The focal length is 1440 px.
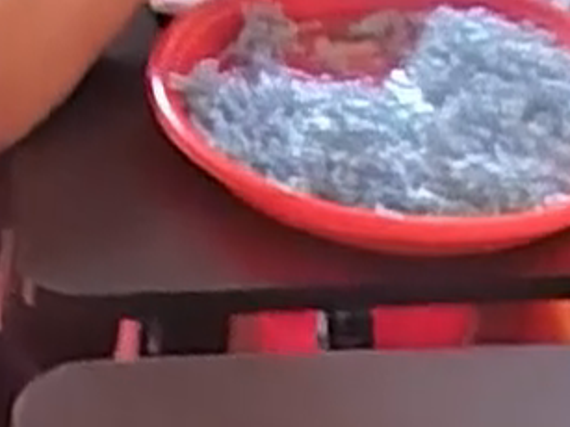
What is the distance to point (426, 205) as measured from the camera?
63.6 cm

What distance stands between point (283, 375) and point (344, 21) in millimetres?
304

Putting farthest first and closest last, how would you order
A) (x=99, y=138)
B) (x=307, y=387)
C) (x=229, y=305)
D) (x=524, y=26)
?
(x=524, y=26), (x=99, y=138), (x=229, y=305), (x=307, y=387)

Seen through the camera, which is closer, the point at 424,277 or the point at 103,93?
the point at 424,277

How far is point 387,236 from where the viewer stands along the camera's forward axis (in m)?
0.625

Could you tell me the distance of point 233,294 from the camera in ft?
1.992

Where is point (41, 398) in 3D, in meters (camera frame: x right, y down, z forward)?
(-0.091, 0.069, 0.538)

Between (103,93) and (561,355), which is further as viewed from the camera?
(103,93)

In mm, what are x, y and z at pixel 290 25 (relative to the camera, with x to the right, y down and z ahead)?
(3, -102, 775)

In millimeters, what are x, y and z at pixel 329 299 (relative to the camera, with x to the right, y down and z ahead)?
(19, 37, 624)

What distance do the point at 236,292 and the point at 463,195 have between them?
4.65 inches

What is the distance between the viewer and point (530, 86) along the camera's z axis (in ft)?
2.359

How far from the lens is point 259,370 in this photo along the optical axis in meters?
0.562

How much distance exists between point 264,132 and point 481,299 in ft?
0.411

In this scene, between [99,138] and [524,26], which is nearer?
[99,138]

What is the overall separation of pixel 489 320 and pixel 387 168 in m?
0.083

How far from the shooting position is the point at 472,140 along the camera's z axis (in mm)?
678

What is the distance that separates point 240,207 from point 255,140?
4.1 centimetres

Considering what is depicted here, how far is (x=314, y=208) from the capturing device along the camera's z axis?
2.056 ft

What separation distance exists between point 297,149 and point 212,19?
0.478 ft

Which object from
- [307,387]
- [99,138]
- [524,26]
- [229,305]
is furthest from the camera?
[524,26]

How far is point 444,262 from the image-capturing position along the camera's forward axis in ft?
2.051

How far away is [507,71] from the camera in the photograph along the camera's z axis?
72.7 centimetres
